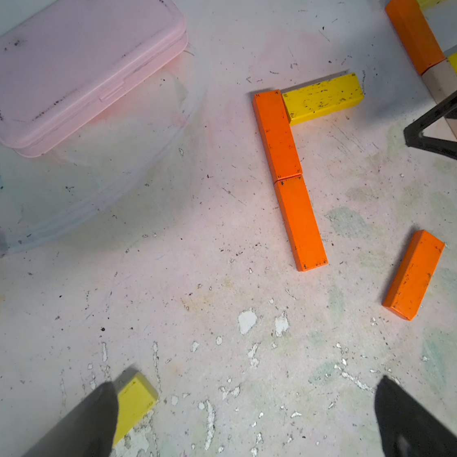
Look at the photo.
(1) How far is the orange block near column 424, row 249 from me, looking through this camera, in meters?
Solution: around 0.292 m
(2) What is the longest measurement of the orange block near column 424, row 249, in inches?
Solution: around 3.5 in
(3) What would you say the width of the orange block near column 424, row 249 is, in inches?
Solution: around 1.3 in
